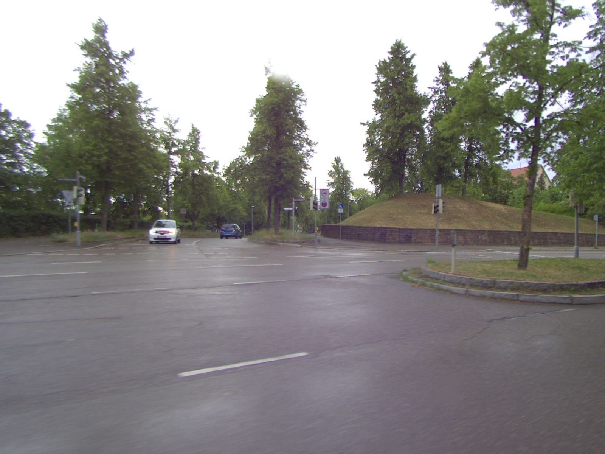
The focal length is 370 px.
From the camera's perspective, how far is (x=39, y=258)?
12.8 m

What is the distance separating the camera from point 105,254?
14360 mm

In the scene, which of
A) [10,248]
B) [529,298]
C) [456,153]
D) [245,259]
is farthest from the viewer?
[456,153]

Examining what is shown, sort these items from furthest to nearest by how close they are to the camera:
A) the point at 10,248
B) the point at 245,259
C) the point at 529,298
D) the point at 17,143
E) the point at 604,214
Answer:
the point at 604,214 → the point at 17,143 → the point at 10,248 → the point at 245,259 → the point at 529,298

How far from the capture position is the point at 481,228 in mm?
29509

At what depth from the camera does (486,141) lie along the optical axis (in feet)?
37.5

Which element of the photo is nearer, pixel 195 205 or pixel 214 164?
pixel 195 205

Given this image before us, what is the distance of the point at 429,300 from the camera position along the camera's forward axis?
7.15 meters

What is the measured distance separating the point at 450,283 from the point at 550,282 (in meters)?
2.14

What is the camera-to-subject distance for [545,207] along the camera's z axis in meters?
45.1

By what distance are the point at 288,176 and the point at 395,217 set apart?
9.68 metres

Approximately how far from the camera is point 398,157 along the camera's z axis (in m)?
39.4

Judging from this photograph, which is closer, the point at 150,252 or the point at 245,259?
the point at 245,259

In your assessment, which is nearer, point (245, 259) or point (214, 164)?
point (245, 259)

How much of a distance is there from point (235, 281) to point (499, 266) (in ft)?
24.0

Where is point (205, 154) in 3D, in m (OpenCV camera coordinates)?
(-12.11, -8.71, 46.73)

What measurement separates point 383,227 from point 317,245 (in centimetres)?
706

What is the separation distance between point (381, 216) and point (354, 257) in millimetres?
16245

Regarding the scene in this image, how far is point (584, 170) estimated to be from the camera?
13.2 metres

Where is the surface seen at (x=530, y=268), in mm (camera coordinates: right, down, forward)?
(6480, 1115, 10435)

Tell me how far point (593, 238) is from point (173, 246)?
3904 cm

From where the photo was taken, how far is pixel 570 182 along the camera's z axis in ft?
48.7

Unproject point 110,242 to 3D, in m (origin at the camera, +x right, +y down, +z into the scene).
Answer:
(-10.79, 0.86, 21.22)
